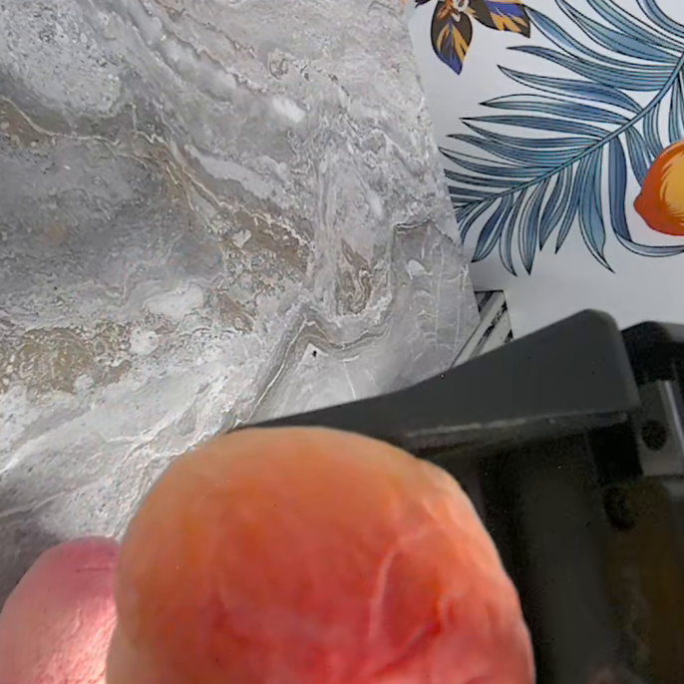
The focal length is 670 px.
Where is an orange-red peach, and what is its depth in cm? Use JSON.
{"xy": [314, 678], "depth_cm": 8.6}
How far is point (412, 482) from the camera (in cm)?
9.9
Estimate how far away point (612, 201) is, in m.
0.593
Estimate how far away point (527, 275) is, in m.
0.664
